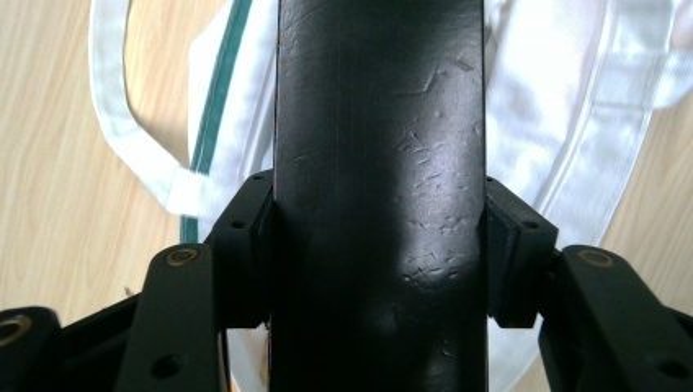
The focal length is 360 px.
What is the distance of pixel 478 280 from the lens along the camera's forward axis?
0.087 metres

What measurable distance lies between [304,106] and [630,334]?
0.269 feet

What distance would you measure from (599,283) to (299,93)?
8.0cm

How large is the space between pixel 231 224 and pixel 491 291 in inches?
2.52

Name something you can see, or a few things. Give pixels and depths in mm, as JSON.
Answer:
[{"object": "black case", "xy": [380, 164], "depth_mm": 91}, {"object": "bag", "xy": [556, 98], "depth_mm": 188}]

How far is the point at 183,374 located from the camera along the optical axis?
4.7cm

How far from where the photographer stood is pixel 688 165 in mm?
202

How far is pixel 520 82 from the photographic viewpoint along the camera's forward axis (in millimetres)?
193

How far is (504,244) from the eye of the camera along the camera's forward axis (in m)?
0.081

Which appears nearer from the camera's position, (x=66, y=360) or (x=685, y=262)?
(x=66, y=360)

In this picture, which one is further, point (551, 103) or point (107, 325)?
point (551, 103)

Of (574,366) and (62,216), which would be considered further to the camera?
(62,216)

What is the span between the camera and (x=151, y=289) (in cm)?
6.4

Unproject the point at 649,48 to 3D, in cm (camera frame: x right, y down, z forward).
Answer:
(13.1, -6.4, 15.2)

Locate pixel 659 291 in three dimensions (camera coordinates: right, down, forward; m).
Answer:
(0.183, 0.056, 0.206)

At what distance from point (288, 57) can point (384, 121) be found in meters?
0.032

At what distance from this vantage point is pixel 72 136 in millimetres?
290

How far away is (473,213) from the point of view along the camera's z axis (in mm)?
90
